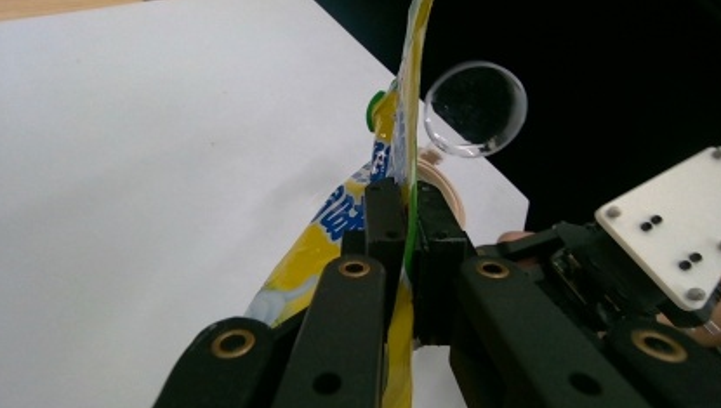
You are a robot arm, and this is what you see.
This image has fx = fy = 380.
Input: In this picture, how far from the camera is the spot at <119, 356> in millimetres?
Output: 211 millimetres
Input: Where along the depth axis is the spot at <687, 233>, counting from the camera in millimetres?
Output: 169 millimetres
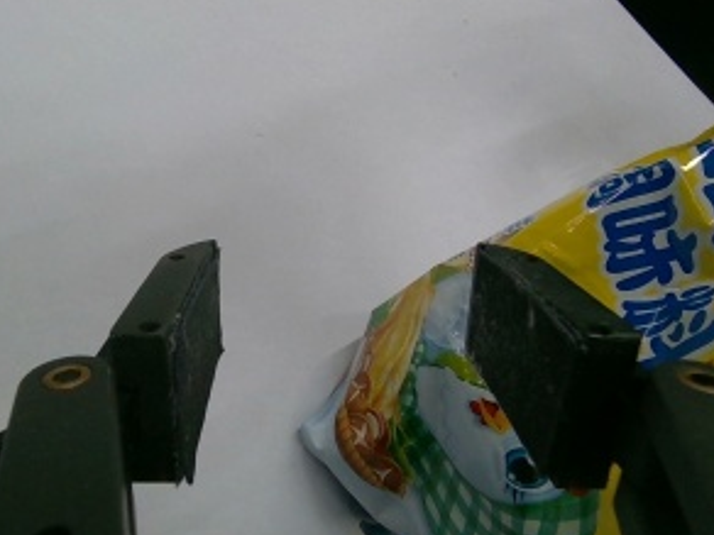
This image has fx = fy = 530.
Input: In this picture, how far from the camera is the spot at <448, 477> in millimetres?
Output: 151 millimetres
Input: Where along the depth axis is the spot at <55, 81>, counting from the camera in millimetres?
Output: 207 millimetres
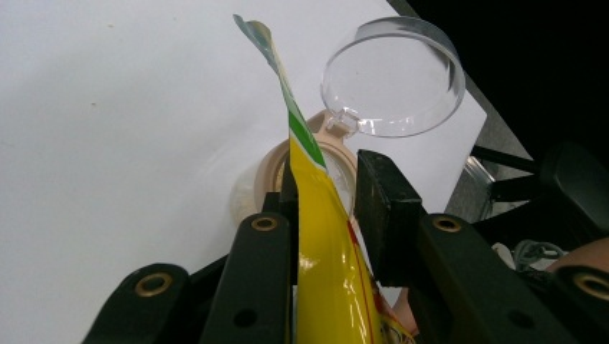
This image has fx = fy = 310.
Input: In this picture, how far from the camera is the spot at <514, 238> in millimetres?
Output: 426 millimetres
Input: Where along the depth axis is the spot at <458, 264>, counting from the camera in millimetres?
Output: 62 millimetres
